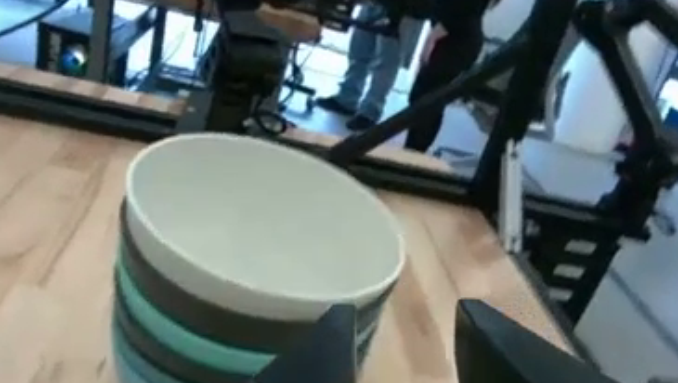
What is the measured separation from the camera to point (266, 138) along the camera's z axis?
0.799 metres

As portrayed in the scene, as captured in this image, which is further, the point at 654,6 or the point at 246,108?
the point at 654,6

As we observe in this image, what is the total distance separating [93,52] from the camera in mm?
2125

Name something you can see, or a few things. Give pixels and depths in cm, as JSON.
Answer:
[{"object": "white bowl", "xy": [264, 233], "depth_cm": 37.3}]

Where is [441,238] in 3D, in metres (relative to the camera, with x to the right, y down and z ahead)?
(0.124, 0.058, 0.729)

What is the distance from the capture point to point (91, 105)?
77.8cm

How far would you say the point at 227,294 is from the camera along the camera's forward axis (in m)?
0.255

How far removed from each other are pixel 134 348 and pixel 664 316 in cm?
284.6

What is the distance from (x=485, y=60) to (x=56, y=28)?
2310 mm

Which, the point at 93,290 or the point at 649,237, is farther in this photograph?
the point at 649,237

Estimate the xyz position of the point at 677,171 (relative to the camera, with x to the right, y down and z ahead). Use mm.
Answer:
(484, -28, 852)

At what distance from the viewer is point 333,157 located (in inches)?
32.00

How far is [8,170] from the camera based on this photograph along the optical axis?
60.8cm

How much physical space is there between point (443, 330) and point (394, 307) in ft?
0.162

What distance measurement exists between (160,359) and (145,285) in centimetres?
4.0

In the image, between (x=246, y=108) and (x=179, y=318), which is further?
(x=246, y=108)

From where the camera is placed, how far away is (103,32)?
2.093m

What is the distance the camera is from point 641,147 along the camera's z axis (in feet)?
2.860
